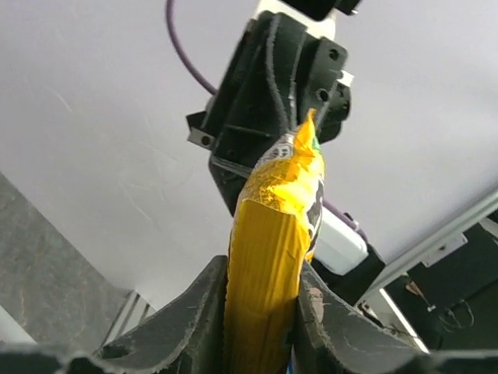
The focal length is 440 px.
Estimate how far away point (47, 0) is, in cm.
75.0
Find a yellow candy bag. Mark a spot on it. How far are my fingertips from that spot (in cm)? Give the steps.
Where the fingertips would meet: pixel (257, 261), depth ≈ 14.9 cm
Yellow candy bag: pixel (278, 210), depth ≈ 10.5 cm
Ahead = object depth - fingertip depth = 10.5 - 14.9 = -4.4 cm
Right of the fingertips ≈ 0.6 cm
Down from the fingertips ≈ -1.8 cm
Total distance = sqrt(ahead^2 + right^2 + down^2) = sqrt((-4.4)^2 + 0.6^2 + (-1.8)^2) = 4.8 cm
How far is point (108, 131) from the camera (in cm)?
81.6
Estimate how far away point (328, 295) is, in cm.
10.3
